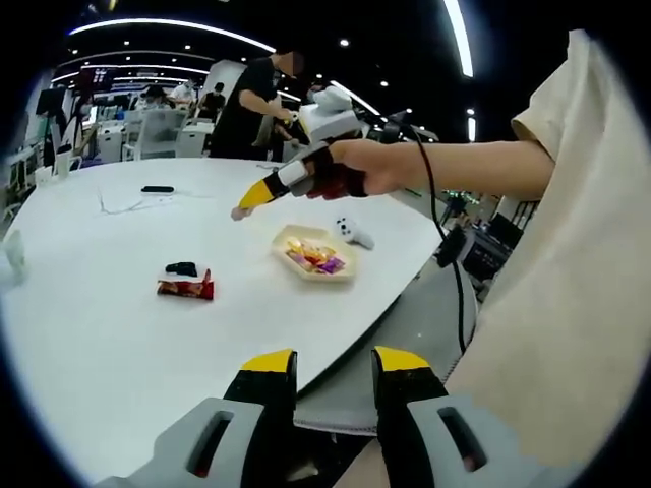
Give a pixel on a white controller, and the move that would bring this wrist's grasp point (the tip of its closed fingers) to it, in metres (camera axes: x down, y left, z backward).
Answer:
[351,232], offset (-0.102, -0.065, -0.519)

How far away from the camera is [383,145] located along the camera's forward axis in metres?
0.238

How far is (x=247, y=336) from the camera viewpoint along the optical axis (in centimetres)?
27.4

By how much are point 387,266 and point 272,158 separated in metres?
1.358

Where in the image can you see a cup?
(12, 254)

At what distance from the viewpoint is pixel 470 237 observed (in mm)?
2544

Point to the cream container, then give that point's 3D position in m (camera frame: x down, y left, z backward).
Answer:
(342, 275), at (0.052, -0.024, -0.444)

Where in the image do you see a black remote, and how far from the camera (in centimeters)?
(158, 189), 49.4 centimeters

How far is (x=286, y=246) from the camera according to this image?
49.2 cm

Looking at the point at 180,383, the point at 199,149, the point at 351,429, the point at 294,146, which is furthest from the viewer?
the point at 199,149

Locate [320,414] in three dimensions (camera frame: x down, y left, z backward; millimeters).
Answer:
(159, 9, -164)

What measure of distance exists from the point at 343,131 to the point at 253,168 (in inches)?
38.99

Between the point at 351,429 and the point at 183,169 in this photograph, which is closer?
the point at 351,429

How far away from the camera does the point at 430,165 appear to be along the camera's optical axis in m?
0.221

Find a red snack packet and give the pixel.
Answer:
(186,289)

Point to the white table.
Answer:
(102, 346)

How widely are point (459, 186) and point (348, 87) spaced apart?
543.0 centimetres

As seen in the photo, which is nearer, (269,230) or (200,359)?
(200,359)

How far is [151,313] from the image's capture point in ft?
0.729

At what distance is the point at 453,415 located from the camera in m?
0.046

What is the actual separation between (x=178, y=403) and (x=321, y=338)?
236 millimetres

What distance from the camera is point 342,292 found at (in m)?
0.443

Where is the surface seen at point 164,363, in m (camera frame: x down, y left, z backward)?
(0.140, 0.205, -0.178)
